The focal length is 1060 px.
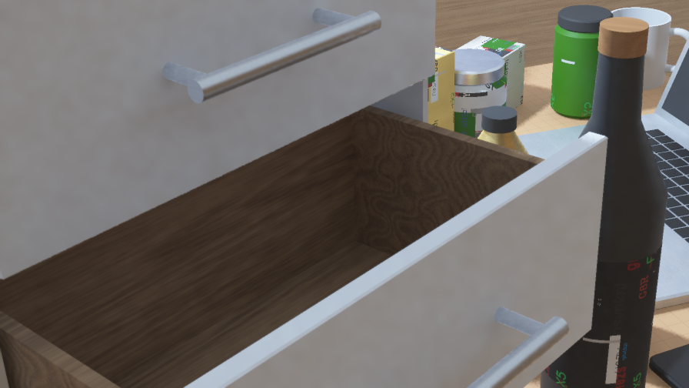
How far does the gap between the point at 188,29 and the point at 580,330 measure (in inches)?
11.82

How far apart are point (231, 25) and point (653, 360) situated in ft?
1.604

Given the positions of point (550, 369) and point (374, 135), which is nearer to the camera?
point (374, 135)

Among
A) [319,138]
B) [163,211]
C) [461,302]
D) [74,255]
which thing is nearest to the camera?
[461,302]

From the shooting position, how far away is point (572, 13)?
124.6 centimetres

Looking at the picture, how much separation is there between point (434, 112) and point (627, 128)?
0.344m

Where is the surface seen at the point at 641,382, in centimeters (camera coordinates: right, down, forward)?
(21.4, 13.5, 76.1)

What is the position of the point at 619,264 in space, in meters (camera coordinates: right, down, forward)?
(0.182, 0.047, 0.700)

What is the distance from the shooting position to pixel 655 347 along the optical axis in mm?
865

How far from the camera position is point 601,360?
2.415 feet

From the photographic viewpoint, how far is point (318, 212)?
706mm

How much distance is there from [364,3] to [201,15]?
118mm

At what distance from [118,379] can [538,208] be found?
0.851 ft

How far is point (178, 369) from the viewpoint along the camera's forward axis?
0.620 meters

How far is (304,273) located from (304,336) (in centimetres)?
28.3

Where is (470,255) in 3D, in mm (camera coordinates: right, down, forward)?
(61, 29, 509)

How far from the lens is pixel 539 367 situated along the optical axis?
0.603 m

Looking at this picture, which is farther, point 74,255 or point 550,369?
point 550,369

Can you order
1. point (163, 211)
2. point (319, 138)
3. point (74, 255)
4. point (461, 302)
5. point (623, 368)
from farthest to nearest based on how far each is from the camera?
point (623, 368), point (319, 138), point (163, 211), point (74, 255), point (461, 302)

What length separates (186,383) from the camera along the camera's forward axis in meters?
0.608

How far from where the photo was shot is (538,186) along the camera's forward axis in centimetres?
54.0

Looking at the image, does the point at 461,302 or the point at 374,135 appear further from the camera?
the point at 374,135

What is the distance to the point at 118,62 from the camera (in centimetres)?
46.8
